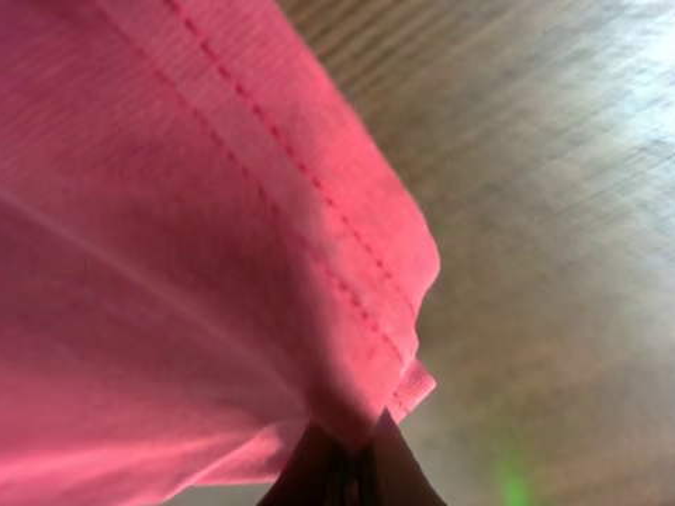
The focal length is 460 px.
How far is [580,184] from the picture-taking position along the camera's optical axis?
0.263 feet

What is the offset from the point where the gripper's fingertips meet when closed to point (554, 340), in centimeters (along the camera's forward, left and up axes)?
(1.1, -4.9, 1.4)

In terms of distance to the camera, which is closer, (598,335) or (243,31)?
(243,31)

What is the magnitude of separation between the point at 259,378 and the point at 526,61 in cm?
8.6

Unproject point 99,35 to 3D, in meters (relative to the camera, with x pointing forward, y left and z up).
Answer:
(0.065, 0.034, 0.031)

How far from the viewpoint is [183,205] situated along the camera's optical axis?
82mm

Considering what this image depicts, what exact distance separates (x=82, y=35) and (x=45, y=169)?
0.02 metres

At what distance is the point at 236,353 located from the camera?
104 mm

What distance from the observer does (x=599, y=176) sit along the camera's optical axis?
7.9 cm

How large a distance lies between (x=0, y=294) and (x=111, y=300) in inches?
0.85

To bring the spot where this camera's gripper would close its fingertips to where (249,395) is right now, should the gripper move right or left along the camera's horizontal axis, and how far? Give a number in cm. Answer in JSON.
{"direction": "left", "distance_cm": 2.4}

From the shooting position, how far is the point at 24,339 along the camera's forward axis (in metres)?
0.10

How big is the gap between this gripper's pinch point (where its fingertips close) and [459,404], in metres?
0.04

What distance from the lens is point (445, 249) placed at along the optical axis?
0.293 feet

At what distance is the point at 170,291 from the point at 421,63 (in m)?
0.06

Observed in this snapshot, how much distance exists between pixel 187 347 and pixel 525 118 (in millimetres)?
83

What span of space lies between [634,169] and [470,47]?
0.04 m

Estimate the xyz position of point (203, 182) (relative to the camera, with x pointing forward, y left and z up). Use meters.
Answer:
(0.079, 0.023, 0.012)

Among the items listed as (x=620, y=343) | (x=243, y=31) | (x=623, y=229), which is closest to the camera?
(x=243, y=31)

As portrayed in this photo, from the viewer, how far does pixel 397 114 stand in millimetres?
73

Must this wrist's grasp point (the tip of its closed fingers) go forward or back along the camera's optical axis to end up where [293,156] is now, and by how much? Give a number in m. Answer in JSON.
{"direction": "back", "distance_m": 0.018}

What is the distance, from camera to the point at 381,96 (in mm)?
71

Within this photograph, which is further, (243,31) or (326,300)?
(326,300)

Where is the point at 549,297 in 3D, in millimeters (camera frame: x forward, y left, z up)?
(97, -46, -10)

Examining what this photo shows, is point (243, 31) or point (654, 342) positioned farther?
point (654, 342)

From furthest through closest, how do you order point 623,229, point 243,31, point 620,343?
point 620,343
point 623,229
point 243,31

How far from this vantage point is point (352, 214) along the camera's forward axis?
8.3 centimetres
